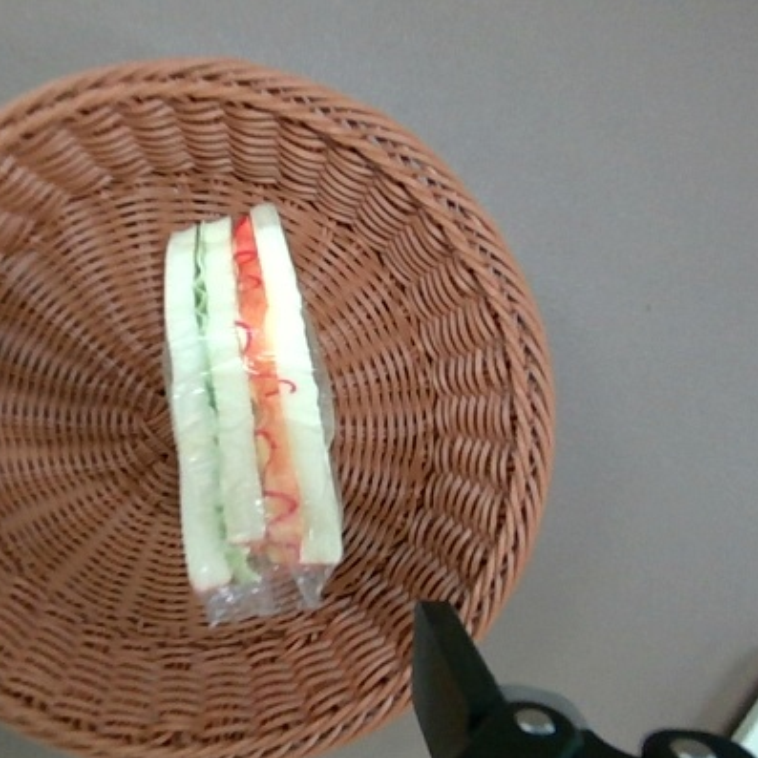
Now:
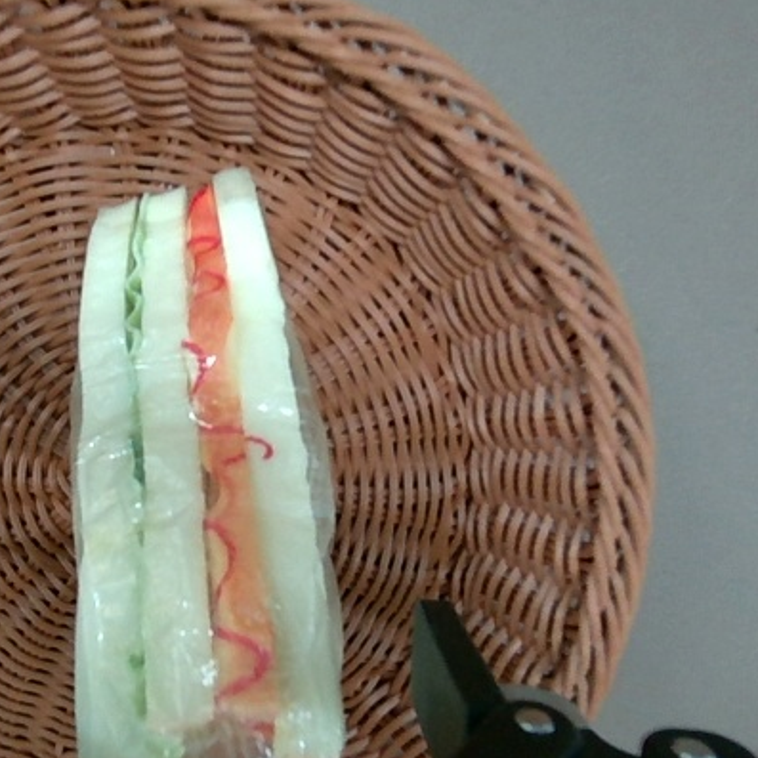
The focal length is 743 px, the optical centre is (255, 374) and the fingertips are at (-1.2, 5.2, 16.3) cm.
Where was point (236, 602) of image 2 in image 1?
[276, 475]
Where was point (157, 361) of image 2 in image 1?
[219, 334]
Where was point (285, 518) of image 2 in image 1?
[304, 426]
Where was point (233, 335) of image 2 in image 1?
[268, 316]
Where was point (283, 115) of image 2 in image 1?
[297, 166]
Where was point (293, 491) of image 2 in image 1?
[309, 411]
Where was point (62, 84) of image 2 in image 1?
[143, 147]
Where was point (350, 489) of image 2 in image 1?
[349, 428]
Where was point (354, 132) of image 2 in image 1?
[345, 177]
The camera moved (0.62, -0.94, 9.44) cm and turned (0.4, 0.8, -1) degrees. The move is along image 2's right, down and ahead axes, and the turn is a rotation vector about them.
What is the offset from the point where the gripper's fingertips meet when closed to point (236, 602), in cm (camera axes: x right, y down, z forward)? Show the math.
Match in image 1: (276, 475)
Lens distortion: small
Corrected for the turn = (276, 475) rotated by (-0.4, -0.8, 1) degrees = (264, 481)
Disparity in y = 481 - 602 = -121 px
Pixels from centre = 481 - 374 = 107 px
Depth = (focal length * move down - pixels from centre * move ahead) / disparity = (743 * (-0.94) - 107 * 9.44) / (-121) = (-698.42 - 1010.08) / (-121) = -1708.5 / (-121) = 14.1 cm
Right of the camera = (x - centre x) * depth / focal length = (236 - 255) * 14.1 / 743 = -0.4 cm
Down from the camera = (y - centre y) * depth / focal length = (602 - 374) * 14.1 / 743 = 4.3 cm
Offset = (right, down, depth) - fingertips = (-0.4, 4.3, 14.1) - (-1.2, 5.2, 16.3) = (0.8, -0.9, -2.2) cm
Between the fingers? maybe
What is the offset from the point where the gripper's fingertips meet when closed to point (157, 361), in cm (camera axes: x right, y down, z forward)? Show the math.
Match in image 1: (219, 334)
Lens distortion: small
Corrected for the turn = (219, 334) rotated by (-0.4, -0.8, 1) degrees = (209, 338)
Disparity in x = 209 - 157 = 52 px
Pixels from centre = 209 - 255 = -46 px
Depth = (focal length * move right - pixels from centre * move ahead) / disparity = (743 * 0.62 - (-46) * 9.44) / 52 = (460.66 - (-434.24)) / 52 = 894.9 / 52 = 17.2 cm
Right of the camera = (x - centre x) * depth / focal length = (157 - 255) * 17.2 / 743 = -2.3 cm
Down from the camera = (y - centre y) * depth / focal length = (361 - 374) * 17.2 / 743 = -0.3 cm
Offset = (right, down, depth) - fingertips = (-2.3, -0.3, 17.2) - (-1.2, 5.2, 16.3) = (-1.1, -5.5, 0.9) cm
Between the fingers? no
